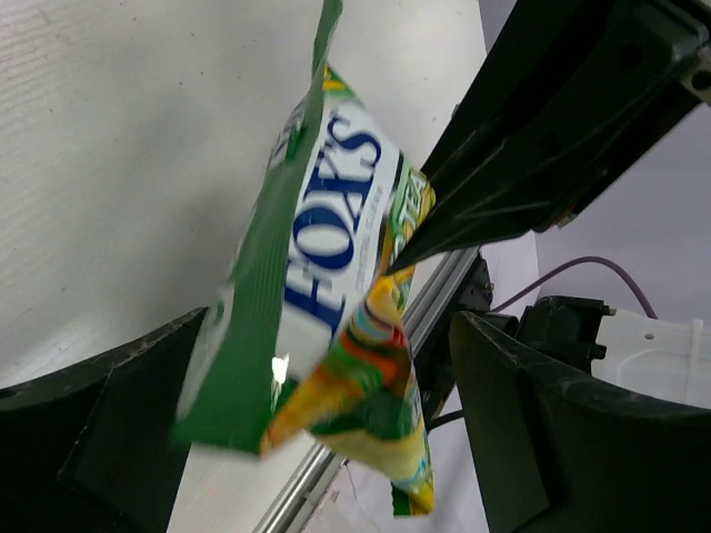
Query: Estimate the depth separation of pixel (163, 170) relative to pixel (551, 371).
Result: 12.0 centimetres
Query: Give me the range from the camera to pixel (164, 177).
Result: 21.1 centimetres
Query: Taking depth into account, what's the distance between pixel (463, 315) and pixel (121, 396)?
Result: 9.7 centimetres
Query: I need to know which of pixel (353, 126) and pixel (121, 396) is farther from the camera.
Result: pixel (353, 126)
